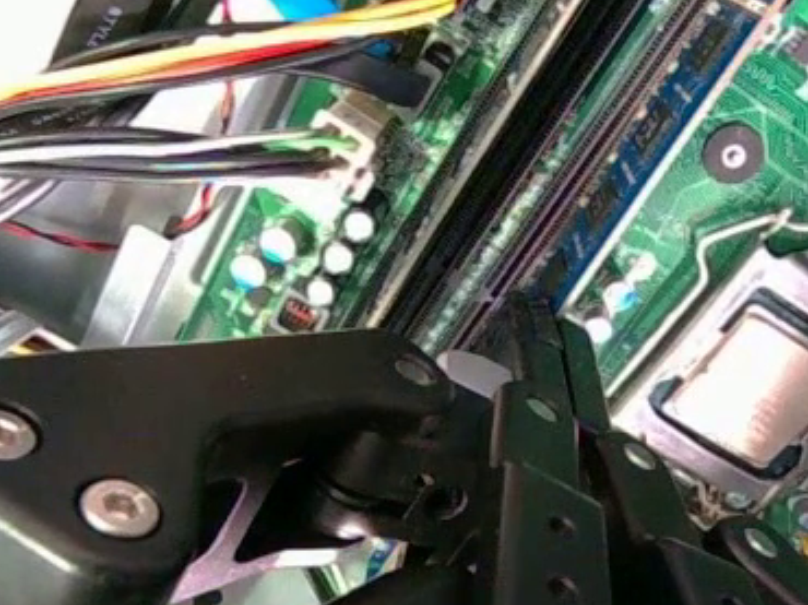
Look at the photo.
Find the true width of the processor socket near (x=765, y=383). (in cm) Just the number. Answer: 3.2
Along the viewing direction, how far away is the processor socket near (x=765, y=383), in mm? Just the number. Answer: 194
